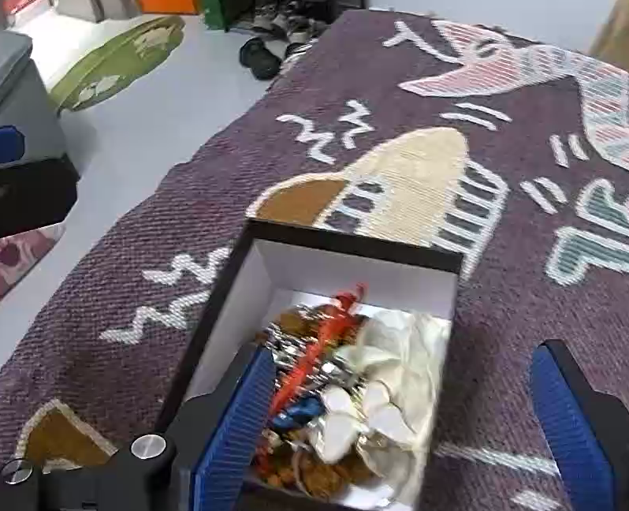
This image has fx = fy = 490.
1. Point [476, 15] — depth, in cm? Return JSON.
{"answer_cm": 156.4}
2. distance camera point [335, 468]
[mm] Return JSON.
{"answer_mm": 195}
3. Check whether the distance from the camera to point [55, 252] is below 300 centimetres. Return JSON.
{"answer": true}
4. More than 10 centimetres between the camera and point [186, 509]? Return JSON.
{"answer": false}
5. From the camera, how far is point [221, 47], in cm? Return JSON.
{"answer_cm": 193.8}
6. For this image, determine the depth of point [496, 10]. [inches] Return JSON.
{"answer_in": 59.0}
